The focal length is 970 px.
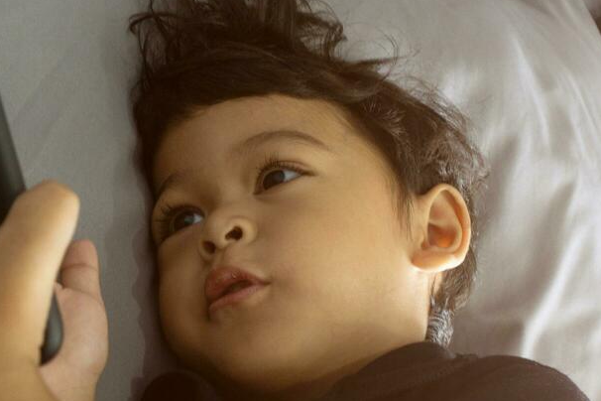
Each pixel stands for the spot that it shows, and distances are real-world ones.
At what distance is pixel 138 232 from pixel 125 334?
0.27 ft

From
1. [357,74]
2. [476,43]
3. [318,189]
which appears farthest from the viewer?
[476,43]

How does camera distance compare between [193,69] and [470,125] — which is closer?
[193,69]

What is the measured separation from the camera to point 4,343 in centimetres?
37

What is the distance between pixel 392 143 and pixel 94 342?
1.17ft

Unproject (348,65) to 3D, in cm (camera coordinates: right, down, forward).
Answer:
(4, -11, 83)

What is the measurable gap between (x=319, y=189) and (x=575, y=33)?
0.58 metres

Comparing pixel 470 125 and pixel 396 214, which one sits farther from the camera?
pixel 470 125

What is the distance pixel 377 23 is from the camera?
36.2 inches

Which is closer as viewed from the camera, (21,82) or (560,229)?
(21,82)

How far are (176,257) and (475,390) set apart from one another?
22 centimetres

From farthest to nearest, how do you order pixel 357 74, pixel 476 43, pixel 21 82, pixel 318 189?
pixel 476 43, pixel 357 74, pixel 318 189, pixel 21 82

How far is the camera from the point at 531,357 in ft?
2.89

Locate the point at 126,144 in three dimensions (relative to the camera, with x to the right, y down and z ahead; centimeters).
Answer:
(-12, -4, 68)

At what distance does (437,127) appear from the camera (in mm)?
866

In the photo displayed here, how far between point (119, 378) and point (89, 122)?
17cm

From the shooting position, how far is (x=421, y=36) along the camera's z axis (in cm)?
94

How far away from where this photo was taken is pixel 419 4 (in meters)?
0.98

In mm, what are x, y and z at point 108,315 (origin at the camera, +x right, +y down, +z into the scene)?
(-123, 73, 608)

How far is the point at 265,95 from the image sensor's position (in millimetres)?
735

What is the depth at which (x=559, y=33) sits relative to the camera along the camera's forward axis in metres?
1.11

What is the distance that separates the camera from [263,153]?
2.25 feet

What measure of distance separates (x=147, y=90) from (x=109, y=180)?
0.11 metres
